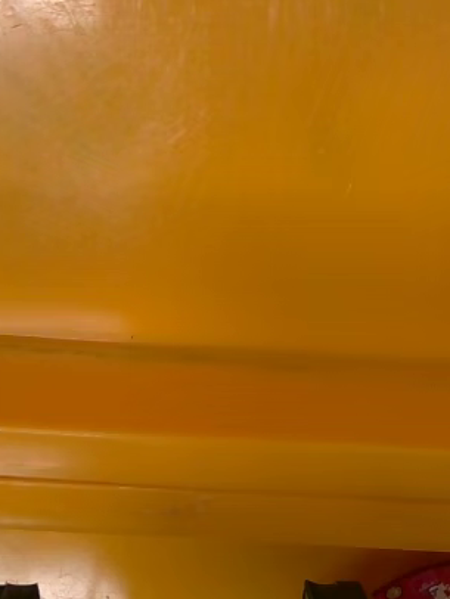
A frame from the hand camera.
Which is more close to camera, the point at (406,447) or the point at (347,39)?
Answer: the point at (406,447)
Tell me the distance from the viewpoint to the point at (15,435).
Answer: 14.4cm
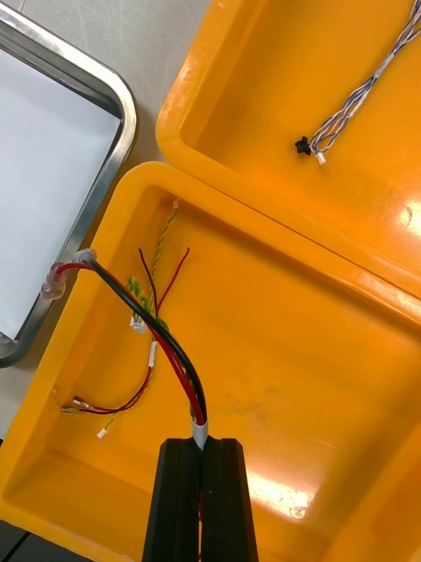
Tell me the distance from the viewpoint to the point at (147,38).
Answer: 26.4cm
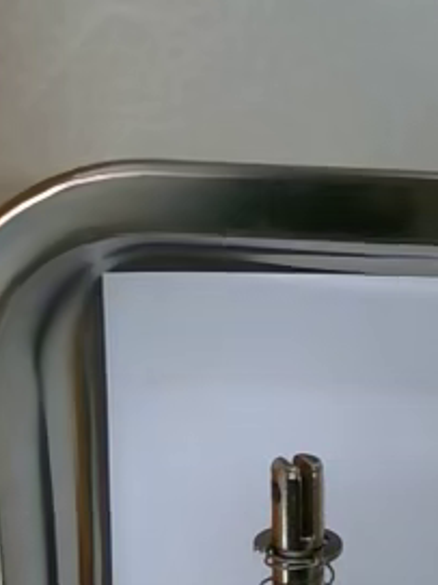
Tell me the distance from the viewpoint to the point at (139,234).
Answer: 14.0cm
